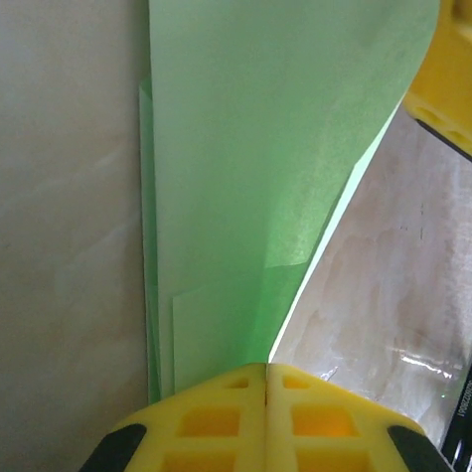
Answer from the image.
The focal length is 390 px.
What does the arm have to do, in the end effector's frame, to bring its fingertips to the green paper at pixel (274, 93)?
2 millimeters right, 63 millimeters up, 27 millimeters forward

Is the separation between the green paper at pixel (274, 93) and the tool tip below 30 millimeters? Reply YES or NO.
NO

